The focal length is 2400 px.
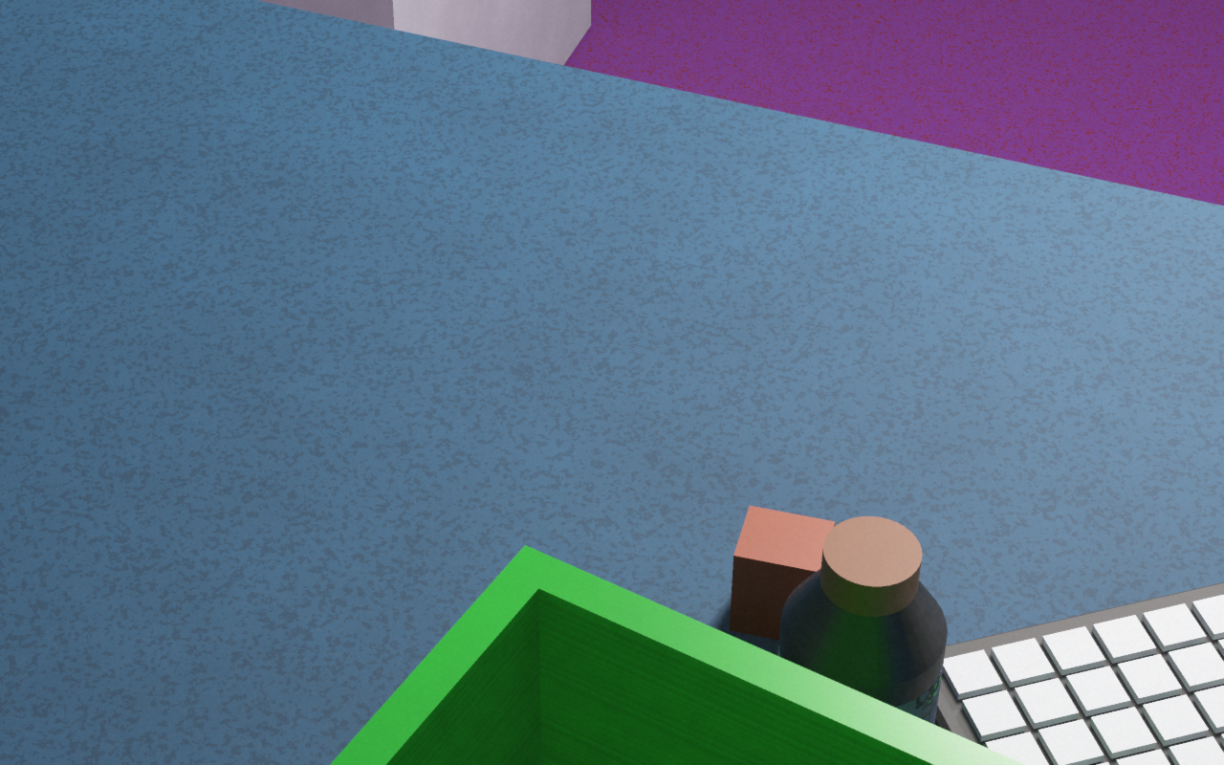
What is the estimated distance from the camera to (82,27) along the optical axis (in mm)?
1134

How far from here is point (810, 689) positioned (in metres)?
0.600

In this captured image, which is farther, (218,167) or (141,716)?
(218,167)

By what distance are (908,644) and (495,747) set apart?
153mm

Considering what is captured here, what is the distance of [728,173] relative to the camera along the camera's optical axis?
1051mm

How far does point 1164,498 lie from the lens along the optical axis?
89.9 cm

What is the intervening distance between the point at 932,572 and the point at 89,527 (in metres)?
0.309

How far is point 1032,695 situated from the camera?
0.802 m

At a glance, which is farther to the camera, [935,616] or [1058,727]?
[1058,727]

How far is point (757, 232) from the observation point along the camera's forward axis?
3.343ft

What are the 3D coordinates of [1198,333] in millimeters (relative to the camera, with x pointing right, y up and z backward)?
(238, 20, -972)

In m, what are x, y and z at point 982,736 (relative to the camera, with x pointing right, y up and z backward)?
(0.122, -0.117, -0.789)

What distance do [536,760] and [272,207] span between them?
16.63 inches

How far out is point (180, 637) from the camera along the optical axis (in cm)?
84.1

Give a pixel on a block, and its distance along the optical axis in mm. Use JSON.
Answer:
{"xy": [772, 567], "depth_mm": 820}

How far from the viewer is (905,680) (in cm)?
73.0

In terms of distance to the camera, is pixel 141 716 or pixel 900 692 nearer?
pixel 900 692

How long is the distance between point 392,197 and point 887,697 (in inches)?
15.51
